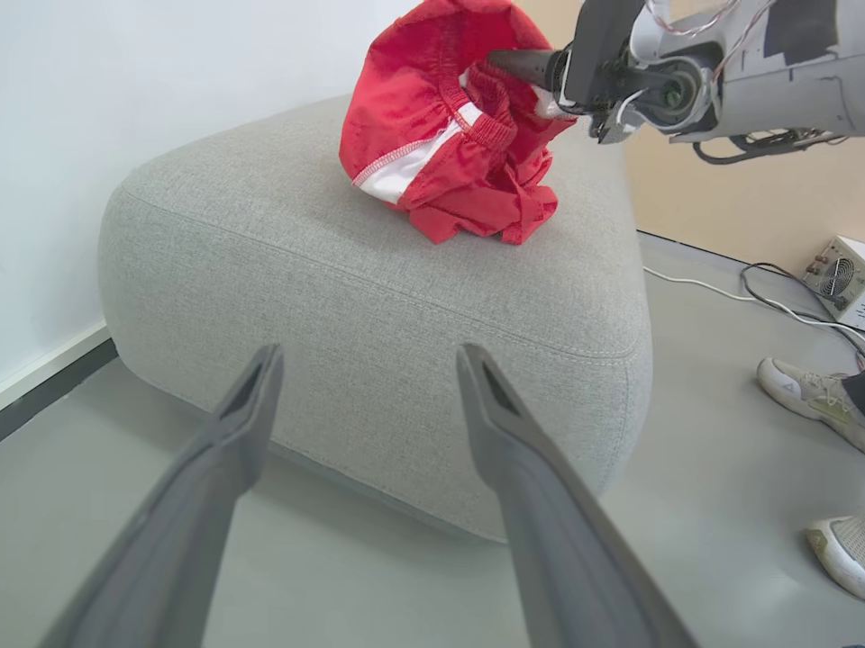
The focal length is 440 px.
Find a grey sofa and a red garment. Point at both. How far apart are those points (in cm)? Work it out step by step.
Grey sofa: at (376, 296), depth ≈ 35.3 cm
Red garment: at (452, 152), depth ≈ 32.2 cm
Gap in the image plane ≈ 11.8 cm
Depth gap = 35.3 − 32.2 = 3.1 cm
Total distance = √(gap in the image plane² + depth gap²) = √(11.8² + 3.1²) = 12.2 cm
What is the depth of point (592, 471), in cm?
35.8
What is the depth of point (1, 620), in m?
0.383
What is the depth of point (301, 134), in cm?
49.9
